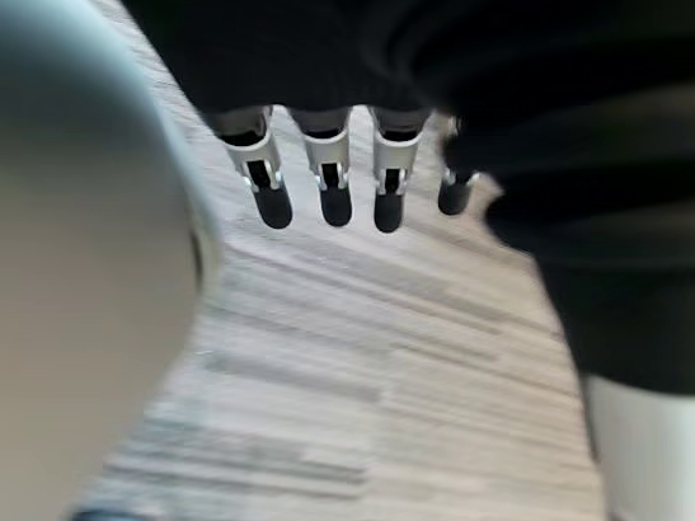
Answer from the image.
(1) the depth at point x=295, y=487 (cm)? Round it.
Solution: It's about 57 centimetres away.
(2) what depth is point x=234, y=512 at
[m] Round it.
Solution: Maybe 0.53 metres.
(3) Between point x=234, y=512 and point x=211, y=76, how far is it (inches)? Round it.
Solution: 24 inches
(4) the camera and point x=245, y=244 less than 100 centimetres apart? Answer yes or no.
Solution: Yes
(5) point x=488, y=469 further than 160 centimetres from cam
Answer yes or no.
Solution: No
